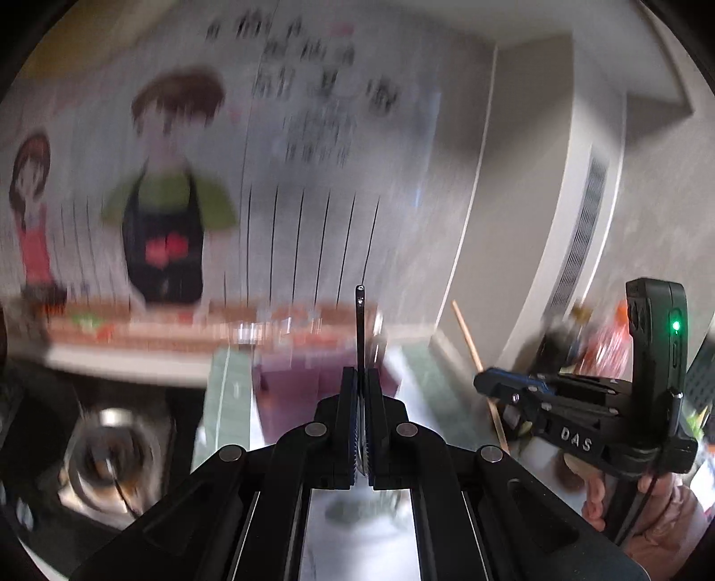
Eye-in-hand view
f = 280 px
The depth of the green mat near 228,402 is 15 in.
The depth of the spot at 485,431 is 15 in.
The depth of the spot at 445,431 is 16 in.
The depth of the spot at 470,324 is 19 in.
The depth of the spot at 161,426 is 12 in.
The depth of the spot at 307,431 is 3 in.
